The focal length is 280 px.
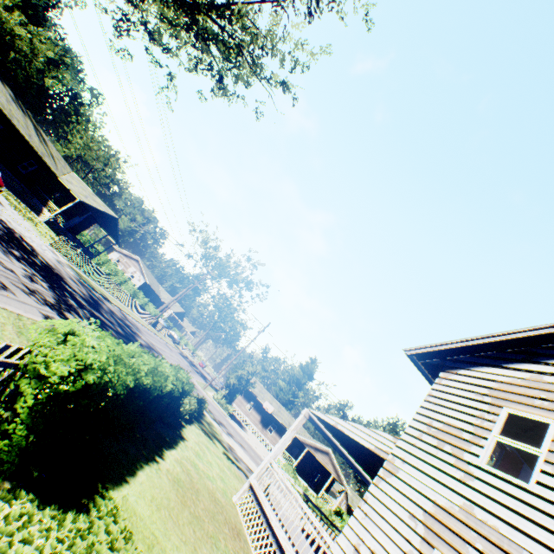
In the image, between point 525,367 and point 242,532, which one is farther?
point 242,532

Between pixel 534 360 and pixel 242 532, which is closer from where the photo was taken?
pixel 534 360

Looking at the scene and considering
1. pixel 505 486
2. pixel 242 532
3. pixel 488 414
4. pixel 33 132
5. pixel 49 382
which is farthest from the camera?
pixel 33 132

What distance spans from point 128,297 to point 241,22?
97.3 ft

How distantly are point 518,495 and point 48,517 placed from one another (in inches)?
311

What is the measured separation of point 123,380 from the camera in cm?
477

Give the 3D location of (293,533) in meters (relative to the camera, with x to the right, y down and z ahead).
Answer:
(0.57, 9.08, 9.80)

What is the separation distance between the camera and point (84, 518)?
410cm

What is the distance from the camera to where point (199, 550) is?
6.08 metres

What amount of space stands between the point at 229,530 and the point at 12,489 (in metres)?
7.03

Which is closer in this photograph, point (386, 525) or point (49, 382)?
point (49, 382)

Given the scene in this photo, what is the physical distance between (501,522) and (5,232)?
20.3m

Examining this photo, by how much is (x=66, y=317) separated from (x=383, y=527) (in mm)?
12629

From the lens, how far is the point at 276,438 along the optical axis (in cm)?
4566

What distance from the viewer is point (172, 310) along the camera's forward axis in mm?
65938

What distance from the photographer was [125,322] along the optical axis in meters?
23.8

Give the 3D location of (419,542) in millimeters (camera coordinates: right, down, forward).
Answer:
(2972, 5537, 5781)

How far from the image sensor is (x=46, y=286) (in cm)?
1214

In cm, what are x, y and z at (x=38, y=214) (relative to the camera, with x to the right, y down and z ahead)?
(-2685, -707, 3119)

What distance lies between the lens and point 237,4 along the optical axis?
15383mm

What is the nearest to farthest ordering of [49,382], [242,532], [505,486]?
[49,382], [505,486], [242,532]

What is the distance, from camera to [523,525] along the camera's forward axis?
497 cm

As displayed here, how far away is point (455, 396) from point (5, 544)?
31.0 feet
